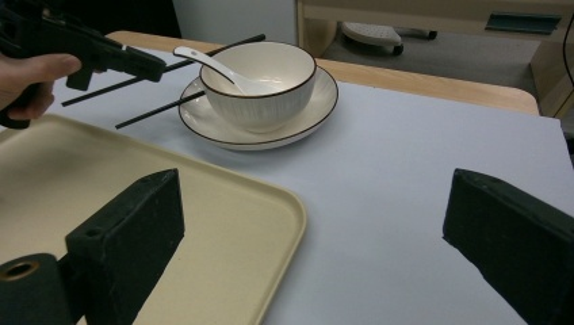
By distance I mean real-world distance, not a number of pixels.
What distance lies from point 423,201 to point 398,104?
0.479ft

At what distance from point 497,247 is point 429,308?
142 millimetres

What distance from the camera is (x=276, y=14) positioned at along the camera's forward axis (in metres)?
1.411

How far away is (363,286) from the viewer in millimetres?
205

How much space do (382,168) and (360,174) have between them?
0.023 meters

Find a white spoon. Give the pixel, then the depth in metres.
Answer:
(203, 60), 0.298 metres

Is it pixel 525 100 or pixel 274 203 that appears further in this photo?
pixel 525 100

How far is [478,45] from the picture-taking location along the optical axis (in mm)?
1747

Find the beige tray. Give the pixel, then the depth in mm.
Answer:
(224, 203), 260 mm

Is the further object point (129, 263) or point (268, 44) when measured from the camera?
point (268, 44)

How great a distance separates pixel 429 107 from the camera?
0.349 metres

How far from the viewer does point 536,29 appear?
1.055m

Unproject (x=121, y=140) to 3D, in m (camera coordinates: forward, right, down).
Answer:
(0.322, -0.182, -0.024)

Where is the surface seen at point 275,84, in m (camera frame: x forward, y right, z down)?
(0.334, -0.012, -0.088)

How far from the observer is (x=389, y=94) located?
14.73 inches

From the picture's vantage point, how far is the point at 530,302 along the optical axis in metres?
0.069

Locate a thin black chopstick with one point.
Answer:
(247, 41)

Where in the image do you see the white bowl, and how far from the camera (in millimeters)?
[261,75], 339 millimeters

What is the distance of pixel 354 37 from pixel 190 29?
0.938 meters

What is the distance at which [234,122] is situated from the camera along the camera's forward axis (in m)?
0.287

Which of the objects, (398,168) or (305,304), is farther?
(398,168)
